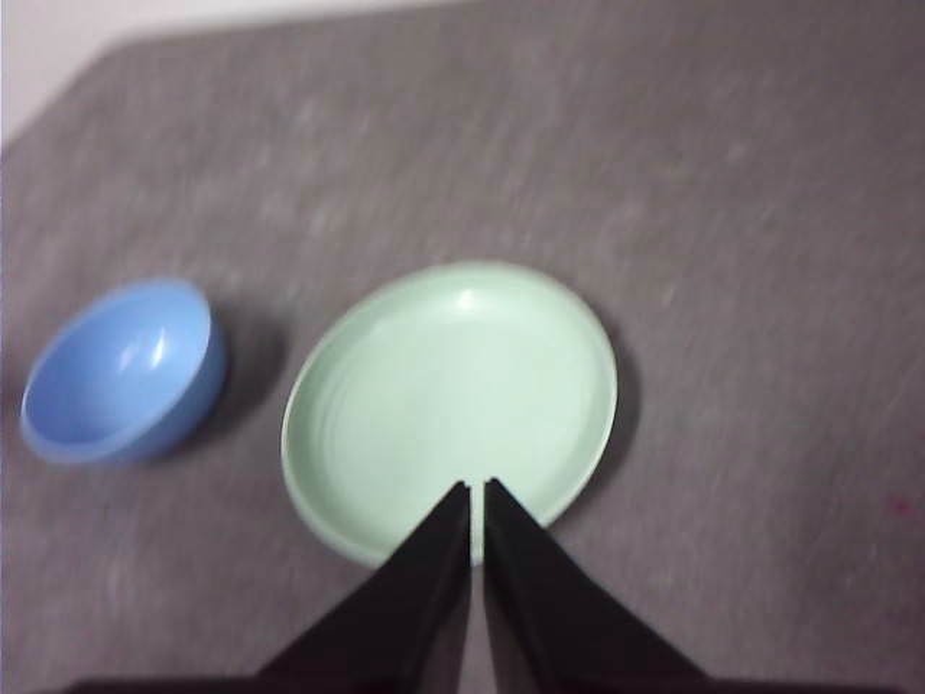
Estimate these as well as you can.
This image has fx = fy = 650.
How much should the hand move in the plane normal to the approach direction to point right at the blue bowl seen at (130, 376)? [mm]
Move the gripper 251mm to the left and 123mm down.
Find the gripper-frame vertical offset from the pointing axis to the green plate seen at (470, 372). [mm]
It's 95mm down in the gripper's frame.
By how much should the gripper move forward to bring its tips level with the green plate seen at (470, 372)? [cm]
27.7cm ahead.
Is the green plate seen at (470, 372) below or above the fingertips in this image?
The green plate seen at (470, 372) appears above the fingertips in the image.
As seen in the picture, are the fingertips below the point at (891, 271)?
Yes.
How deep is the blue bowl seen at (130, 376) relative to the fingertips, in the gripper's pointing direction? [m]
0.335m from the fingertips.
